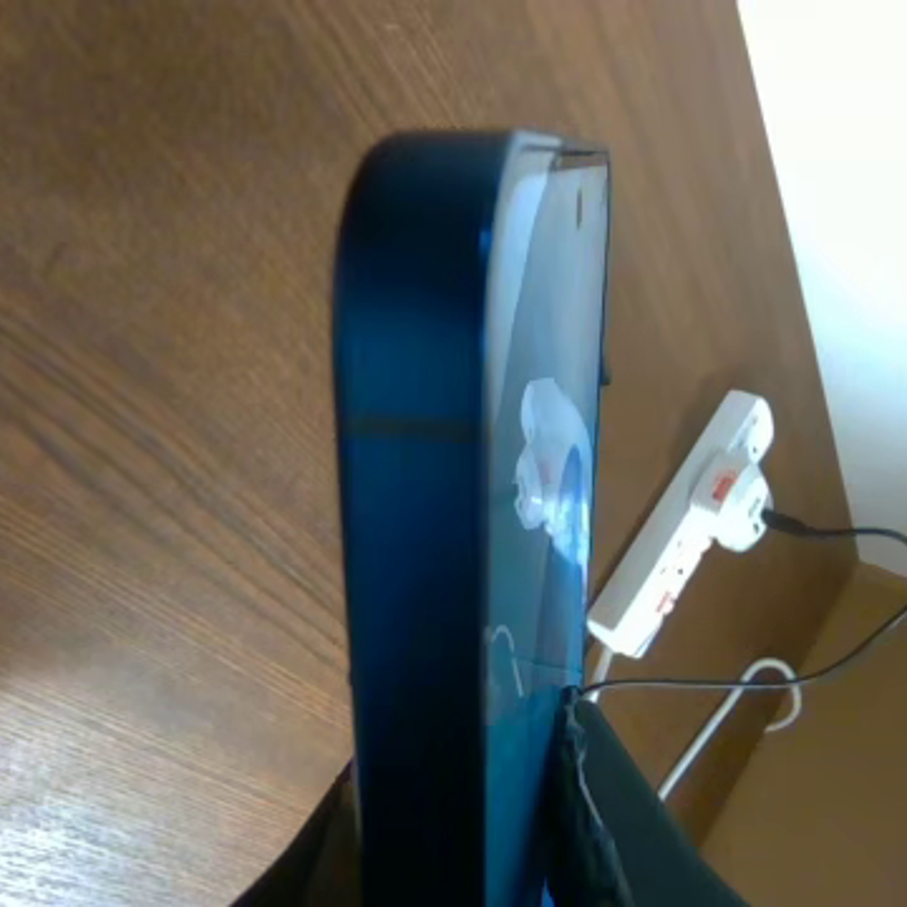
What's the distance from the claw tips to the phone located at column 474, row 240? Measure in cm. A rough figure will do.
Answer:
7
